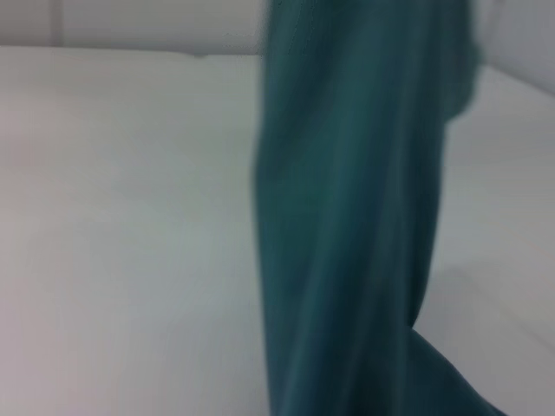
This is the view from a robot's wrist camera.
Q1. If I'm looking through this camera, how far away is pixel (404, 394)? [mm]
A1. 296 mm.

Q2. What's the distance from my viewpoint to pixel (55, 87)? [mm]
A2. 557 mm.

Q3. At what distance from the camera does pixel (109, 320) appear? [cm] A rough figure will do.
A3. 30 cm.

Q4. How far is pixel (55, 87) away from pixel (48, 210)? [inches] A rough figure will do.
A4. 9 in.

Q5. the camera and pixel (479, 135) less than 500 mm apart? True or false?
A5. False.

